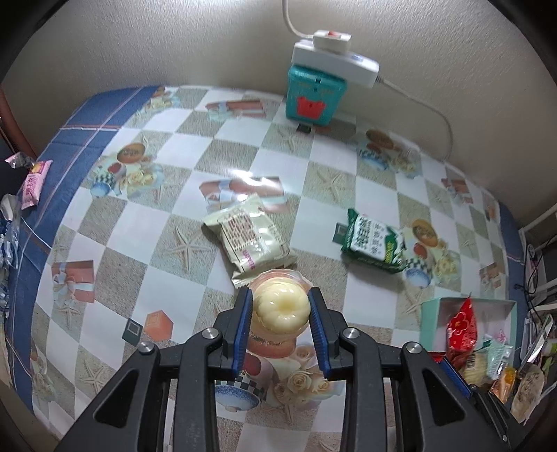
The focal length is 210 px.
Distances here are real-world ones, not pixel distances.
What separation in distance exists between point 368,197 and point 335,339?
22.2cm

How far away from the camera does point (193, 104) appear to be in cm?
28.8

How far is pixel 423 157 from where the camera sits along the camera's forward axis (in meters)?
0.305

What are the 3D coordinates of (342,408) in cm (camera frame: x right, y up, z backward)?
(6.5, -16.9, -15.6)

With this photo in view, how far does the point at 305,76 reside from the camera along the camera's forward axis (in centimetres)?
21.8

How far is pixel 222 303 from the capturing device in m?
0.186

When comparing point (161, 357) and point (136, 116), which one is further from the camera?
point (136, 116)

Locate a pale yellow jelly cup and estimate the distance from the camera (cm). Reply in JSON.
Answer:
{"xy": [280, 306], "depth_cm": 10.0}

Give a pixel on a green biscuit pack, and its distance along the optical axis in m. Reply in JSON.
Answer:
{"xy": [374, 242], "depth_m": 0.201}

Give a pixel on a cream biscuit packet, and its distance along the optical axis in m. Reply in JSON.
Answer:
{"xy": [248, 240], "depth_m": 0.192}

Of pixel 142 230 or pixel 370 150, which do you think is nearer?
pixel 142 230

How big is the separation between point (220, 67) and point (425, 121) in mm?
384

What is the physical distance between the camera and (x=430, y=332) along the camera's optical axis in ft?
0.562

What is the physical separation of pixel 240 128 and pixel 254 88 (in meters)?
0.122

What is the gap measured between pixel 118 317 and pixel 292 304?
18.5 centimetres

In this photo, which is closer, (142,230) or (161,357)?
(161,357)

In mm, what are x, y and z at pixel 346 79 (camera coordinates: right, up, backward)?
(91, 211, -213)

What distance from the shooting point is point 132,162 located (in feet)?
0.758

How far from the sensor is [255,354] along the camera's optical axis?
0.563 feet

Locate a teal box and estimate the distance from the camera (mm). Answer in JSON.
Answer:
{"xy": [315, 93], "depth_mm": 237}

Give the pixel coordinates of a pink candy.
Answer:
(33, 180)

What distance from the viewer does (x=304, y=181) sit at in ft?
0.813

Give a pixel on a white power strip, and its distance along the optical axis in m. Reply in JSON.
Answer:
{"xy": [334, 58], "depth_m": 0.191}
